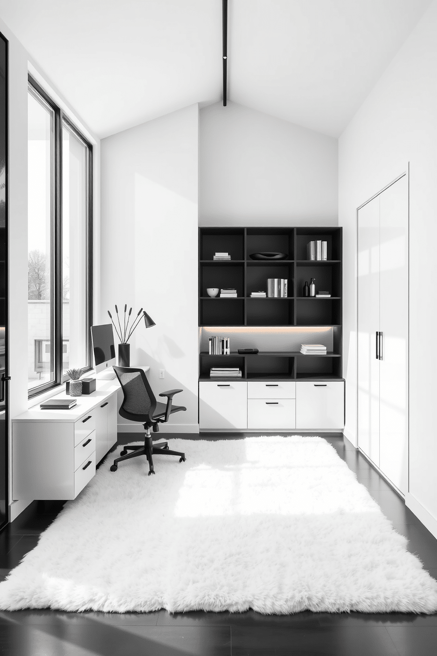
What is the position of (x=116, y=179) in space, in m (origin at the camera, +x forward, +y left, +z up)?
(4.96, 1.18, 1.72)

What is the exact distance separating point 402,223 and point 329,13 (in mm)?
1715

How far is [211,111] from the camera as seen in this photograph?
528cm

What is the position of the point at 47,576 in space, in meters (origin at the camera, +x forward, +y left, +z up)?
(2.16, 0.87, -1.26)

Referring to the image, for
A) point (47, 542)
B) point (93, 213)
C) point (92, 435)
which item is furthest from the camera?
point (93, 213)

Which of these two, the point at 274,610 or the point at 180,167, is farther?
the point at 180,167

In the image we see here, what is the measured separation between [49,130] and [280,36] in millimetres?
2193

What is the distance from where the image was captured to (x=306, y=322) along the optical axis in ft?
17.3

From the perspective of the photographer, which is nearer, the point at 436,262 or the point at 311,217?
the point at 436,262

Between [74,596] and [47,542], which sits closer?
[74,596]

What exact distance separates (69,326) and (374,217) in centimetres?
308

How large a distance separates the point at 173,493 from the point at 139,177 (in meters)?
3.50

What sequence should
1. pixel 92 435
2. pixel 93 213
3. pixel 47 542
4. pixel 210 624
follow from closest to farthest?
pixel 210 624
pixel 47 542
pixel 92 435
pixel 93 213

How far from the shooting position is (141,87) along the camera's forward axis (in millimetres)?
4211

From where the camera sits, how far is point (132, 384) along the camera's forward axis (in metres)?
3.66

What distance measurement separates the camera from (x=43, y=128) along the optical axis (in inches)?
146

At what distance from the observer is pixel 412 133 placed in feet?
9.93

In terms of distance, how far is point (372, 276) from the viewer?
12.8 ft

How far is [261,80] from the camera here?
14.9ft

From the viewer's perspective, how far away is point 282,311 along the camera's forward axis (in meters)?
5.27

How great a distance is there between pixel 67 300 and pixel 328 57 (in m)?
3.27

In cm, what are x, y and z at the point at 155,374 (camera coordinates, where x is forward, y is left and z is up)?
(497, 74, -54)

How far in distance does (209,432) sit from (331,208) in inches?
121
